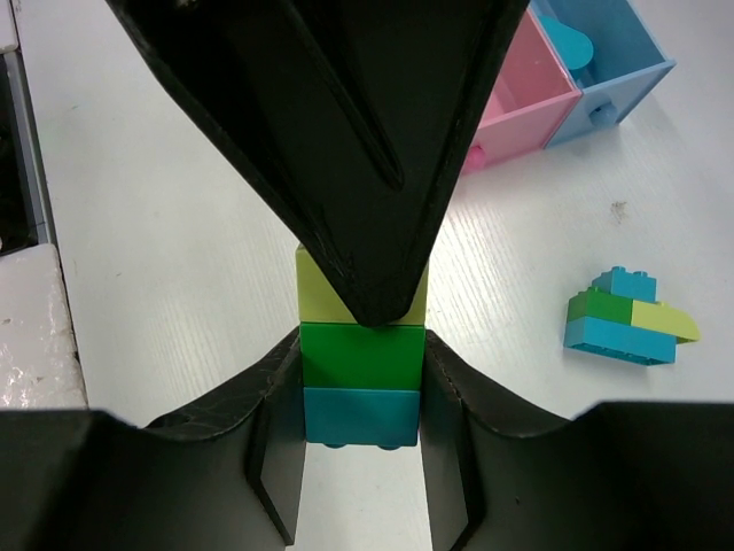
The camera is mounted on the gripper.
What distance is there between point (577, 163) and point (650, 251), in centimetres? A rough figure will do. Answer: 9
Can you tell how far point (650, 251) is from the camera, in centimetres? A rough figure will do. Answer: 35
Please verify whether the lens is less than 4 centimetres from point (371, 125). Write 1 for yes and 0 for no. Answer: 0
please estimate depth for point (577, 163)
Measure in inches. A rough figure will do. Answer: 15
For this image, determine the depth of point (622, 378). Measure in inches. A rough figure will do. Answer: 13
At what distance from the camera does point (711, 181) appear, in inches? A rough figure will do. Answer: 15
